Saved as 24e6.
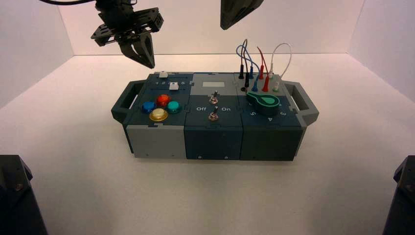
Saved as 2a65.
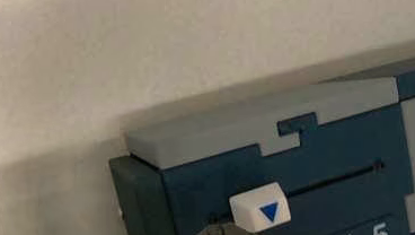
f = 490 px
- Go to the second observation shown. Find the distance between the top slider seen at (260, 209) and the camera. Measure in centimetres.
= 16.4
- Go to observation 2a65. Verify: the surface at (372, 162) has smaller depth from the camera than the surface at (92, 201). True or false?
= true
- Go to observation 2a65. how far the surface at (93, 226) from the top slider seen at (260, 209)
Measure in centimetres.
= 11.2
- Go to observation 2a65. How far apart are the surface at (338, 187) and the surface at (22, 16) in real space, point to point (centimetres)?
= 16.4
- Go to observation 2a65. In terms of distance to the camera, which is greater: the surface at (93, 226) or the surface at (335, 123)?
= surface at (93, 226)
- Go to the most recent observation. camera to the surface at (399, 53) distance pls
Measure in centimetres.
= 29.7
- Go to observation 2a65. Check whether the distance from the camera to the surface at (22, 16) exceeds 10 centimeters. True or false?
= true
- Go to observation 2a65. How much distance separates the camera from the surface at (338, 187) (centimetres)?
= 18.7
